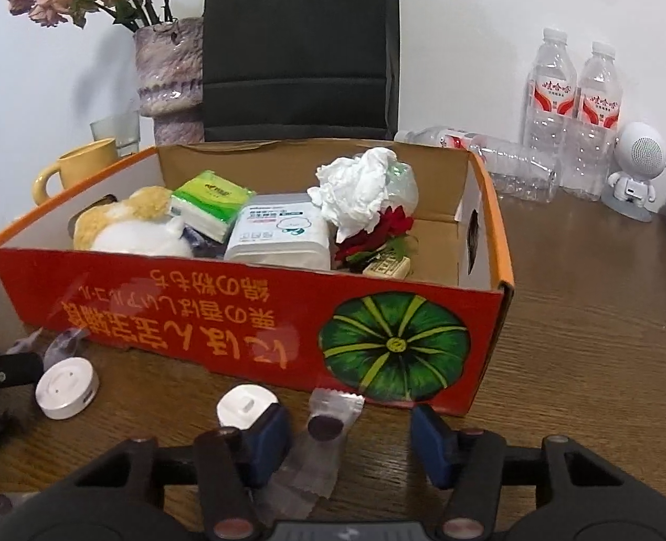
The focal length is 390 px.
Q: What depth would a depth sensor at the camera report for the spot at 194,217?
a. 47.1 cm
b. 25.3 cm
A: b
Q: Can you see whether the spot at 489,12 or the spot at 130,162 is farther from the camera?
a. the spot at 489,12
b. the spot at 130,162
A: a
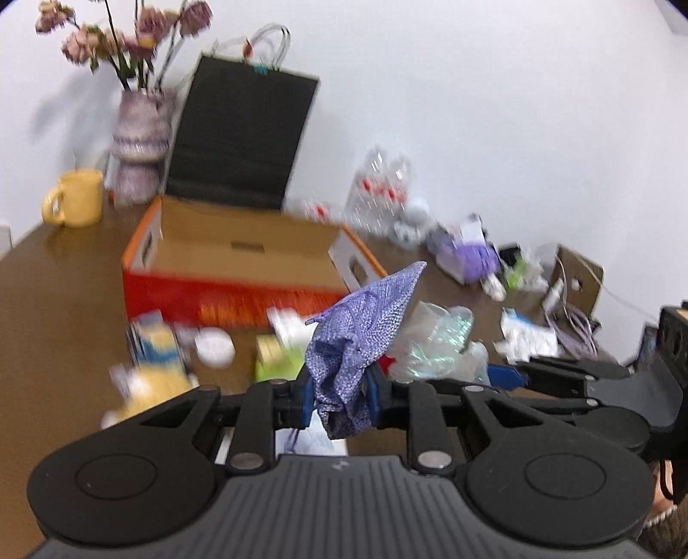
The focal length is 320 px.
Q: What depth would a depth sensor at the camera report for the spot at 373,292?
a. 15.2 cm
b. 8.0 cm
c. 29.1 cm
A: a
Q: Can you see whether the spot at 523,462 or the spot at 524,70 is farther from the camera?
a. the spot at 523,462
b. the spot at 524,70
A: b
